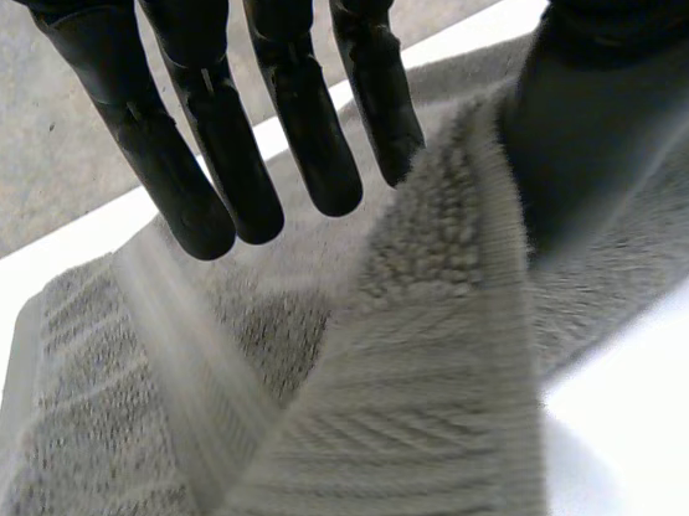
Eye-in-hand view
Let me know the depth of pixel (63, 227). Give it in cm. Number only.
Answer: 56.3
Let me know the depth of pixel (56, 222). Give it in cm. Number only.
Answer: 56.1
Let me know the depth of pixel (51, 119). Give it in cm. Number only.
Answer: 53.2
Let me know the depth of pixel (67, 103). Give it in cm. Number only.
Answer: 53.6
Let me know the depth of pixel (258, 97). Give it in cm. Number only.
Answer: 64.0
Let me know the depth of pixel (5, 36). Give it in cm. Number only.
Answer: 49.4
